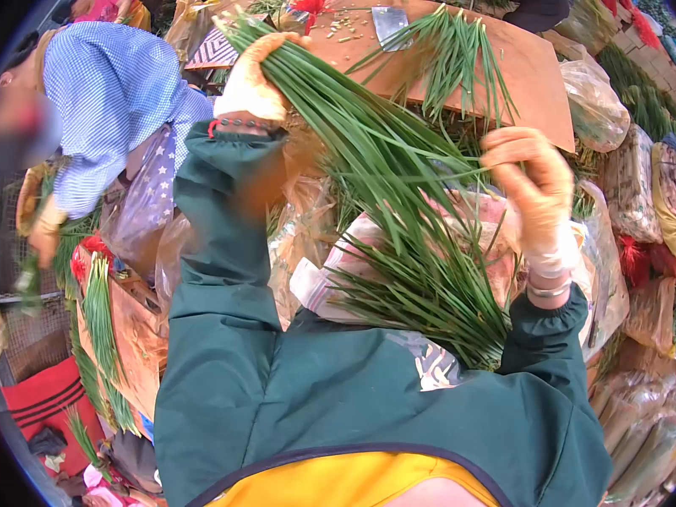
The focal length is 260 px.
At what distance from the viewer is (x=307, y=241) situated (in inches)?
25.42

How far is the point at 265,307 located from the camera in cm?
29.6

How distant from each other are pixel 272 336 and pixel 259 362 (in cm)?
6.4

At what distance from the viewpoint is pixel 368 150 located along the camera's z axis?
9.17 inches

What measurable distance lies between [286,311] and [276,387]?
0.42 meters

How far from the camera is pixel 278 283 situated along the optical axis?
0.61 meters

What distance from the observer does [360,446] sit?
139 millimetres

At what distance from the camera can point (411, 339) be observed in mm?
295

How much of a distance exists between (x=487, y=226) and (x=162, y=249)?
77.6cm

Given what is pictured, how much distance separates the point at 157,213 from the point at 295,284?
1.418 feet

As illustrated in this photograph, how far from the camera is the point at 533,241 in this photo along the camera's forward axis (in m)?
0.19

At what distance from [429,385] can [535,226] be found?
0.643ft

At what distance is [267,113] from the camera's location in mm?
218

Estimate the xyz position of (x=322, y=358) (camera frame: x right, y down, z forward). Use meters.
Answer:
(-0.017, 0.108, 0.252)

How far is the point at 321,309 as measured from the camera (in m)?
0.43

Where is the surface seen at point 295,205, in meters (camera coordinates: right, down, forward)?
(-0.108, -0.120, 0.639)

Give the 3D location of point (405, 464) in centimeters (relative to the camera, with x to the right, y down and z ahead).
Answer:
(4.3, 14.5, 13.0)
